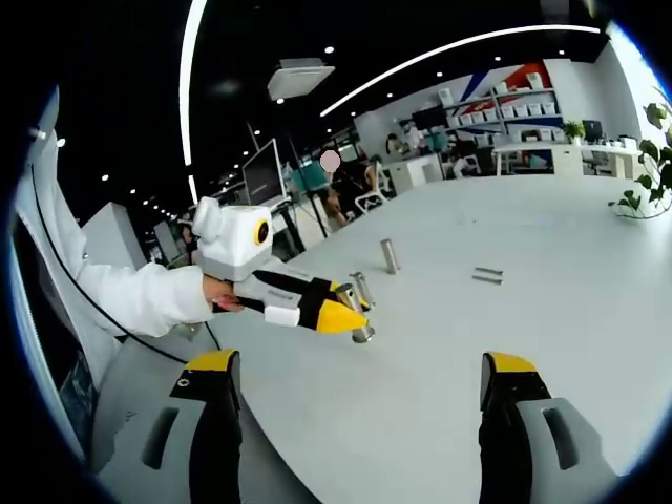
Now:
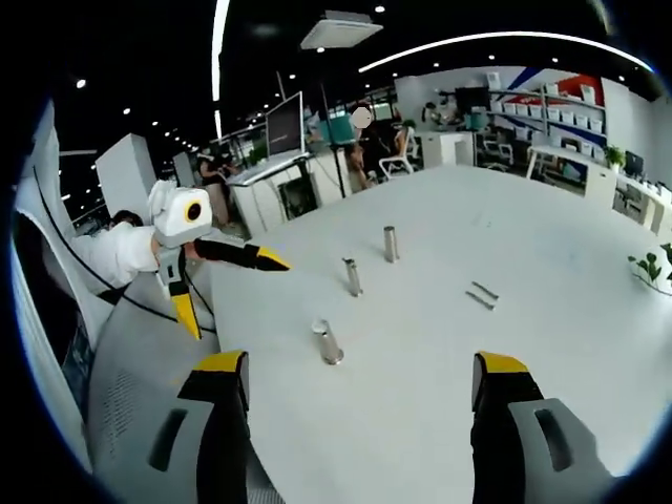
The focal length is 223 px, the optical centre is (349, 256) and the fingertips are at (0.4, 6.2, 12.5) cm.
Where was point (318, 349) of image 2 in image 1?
[338, 360]
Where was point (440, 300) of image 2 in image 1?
[449, 291]
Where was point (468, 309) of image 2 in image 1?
[476, 290]
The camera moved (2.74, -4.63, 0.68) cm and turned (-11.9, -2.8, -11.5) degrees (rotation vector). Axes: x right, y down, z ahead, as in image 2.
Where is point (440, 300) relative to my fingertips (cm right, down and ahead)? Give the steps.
Match in image 1: (449, 291)
Lens distortion: small
Without the rotation = (449, 291) rotated by (11.9, 2.8, 11.5) degrees = (456, 265)
Disparity in y = 265 - 300 = -35 px
Pixels from centre = 265 - 256 = 9 px
Depth = (focal length * move down - pixels from centre * move ahead) / disparity = (223 * (-4.63) - 9 * 0.68) / (-35) = (-1032.49 - 6.12) / (-35) = -1038.61 / (-35) = 29.7 cm
Right of the camera ~ 13.0 cm
Down from the camera ~ 6.3 cm
From the fingertips = (right, down, depth) - fingertips = (13.0, 6.3, 29.7) - (0.4, 6.2, 12.5) = (12.6, 0.1, 17.2) cm
Between the fingers? no
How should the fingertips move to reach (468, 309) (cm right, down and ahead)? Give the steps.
Match in image 1: (476, 290)
Lens distortion: large, but it mostly cancels out here
Without the rotation = (476, 290) rotated by (11.9, 2.8, 11.5) degrees = (483, 270)
Disparity in y = 270 - 309 = -39 px
Pixels from centre = 270 - 256 = 14 px
Depth = (focal length * move down - pixels from centre * move ahead) / disparity = (223 * (-4.63) - 14 * 0.68) / (-39) = (-1032.49 - 9.52) / (-39) = -1042.01 / (-39) = 26.7 cm
Right of the camera ~ 16.1 cm
Down from the camera ~ 7.1 cm
From the fingertips = (right, down, depth) - fingertips = (16.1, 7.1, 26.7) - (0.4, 6.2, 12.5) = (15.7, 0.9, 14.2) cm
Between the fingers? no
